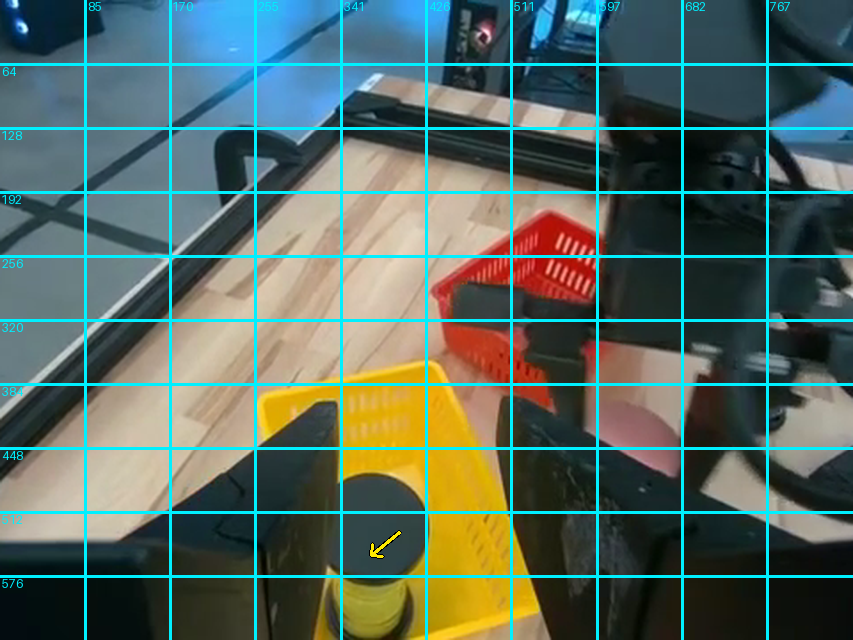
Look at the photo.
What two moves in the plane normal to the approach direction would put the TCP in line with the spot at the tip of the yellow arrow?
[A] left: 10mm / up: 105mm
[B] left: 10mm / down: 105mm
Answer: [B] left: 10mm / down: 105mm
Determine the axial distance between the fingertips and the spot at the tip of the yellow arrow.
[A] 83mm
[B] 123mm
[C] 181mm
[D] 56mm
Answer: [A] 83mm
